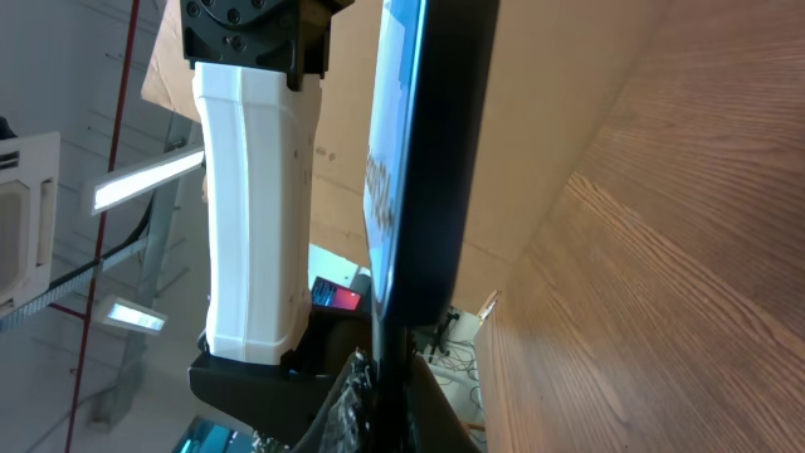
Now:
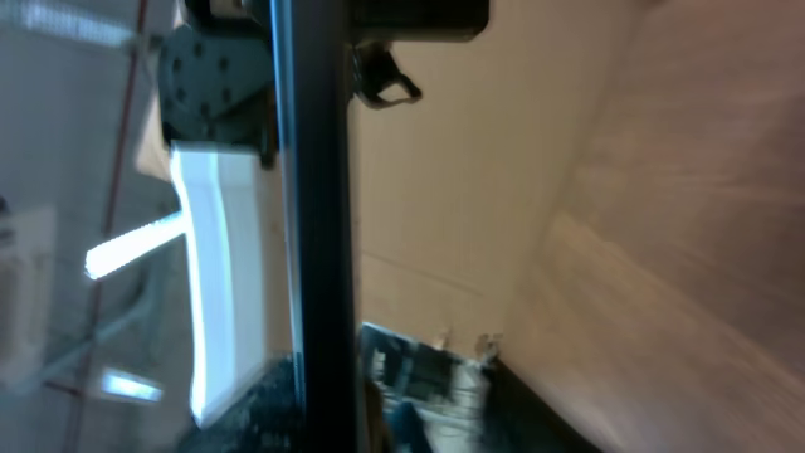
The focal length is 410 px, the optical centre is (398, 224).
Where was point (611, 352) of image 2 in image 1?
[617, 316]
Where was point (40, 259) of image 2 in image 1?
[44, 185]
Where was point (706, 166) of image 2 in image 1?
[747, 132]
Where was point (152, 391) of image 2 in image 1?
[154, 321]
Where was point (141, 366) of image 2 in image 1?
[143, 297]
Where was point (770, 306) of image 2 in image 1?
[799, 280]
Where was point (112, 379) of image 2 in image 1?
[116, 306]
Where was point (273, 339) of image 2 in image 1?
[284, 270]
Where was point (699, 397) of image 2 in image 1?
[707, 364]
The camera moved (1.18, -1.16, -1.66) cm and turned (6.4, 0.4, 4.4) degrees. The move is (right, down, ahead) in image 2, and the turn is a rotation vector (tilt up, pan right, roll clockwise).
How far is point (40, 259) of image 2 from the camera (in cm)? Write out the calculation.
Match in image 1: (44, 185)
Lens distortion: small
Corrected for the turn = (44, 185) rotated by (-6.4, -0.4, -4.4) degrees = (39, 258)
Parallax in x = 39 - 40 = -1 px, too small to triangulate
Estimated depth ≈ 301.5 cm
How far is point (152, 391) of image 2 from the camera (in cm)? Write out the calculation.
Match in image 1: (154, 321)
Lens distortion: small
Corrected for the turn = (154, 321) rotated by (-6.4, -0.4, -4.4) degrees = (151, 391)
Parallax in x = 151 - 152 = -1 px, too small to triangulate
Estimated depth ≈ 404.6 cm
